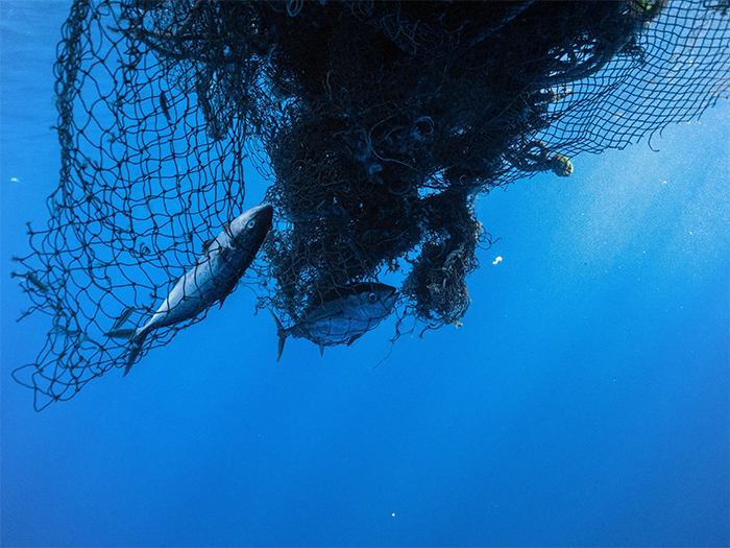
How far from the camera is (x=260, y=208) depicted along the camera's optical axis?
2.27 m

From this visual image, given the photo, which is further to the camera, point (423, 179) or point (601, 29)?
point (423, 179)

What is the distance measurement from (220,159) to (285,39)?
845 mm

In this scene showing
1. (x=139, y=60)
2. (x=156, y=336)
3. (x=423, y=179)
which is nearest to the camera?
(x=139, y=60)

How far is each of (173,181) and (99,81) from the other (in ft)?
8.55

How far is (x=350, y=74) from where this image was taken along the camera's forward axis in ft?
7.90

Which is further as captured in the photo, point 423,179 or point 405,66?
point 423,179

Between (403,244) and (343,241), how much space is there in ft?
1.53

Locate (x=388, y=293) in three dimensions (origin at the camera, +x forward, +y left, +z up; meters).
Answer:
(2.82, -0.15, -0.13)

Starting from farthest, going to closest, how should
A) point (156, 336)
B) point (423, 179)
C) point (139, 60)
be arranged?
point (423, 179) > point (156, 336) > point (139, 60)

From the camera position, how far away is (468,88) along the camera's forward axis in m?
2.53

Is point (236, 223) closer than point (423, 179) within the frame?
Yes

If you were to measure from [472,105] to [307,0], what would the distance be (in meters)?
1.10

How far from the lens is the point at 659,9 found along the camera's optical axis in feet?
7.65

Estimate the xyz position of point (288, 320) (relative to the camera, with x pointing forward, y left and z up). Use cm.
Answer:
(328, 57, -35)

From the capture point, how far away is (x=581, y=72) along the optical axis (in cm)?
258

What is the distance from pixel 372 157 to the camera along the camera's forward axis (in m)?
2.65

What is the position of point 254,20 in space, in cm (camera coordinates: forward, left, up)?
(242, 61, 140)

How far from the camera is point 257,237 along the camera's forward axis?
7.50 feet

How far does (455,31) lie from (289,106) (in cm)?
118

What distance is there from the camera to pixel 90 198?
224cm

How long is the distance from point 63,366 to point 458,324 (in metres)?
2.62

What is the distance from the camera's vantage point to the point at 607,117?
291 centimetres
